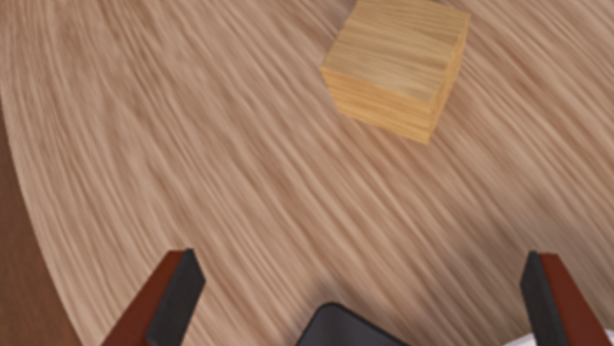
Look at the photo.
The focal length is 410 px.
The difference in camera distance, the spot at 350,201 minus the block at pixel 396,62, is 5 cm.
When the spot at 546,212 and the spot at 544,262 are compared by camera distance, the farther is the spot at 546,212.
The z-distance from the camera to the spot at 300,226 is 24 cm.
